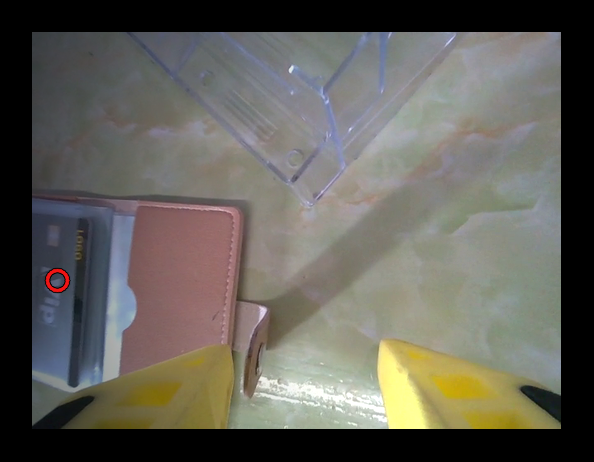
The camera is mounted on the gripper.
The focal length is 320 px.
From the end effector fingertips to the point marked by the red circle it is 14.8 centimetres.
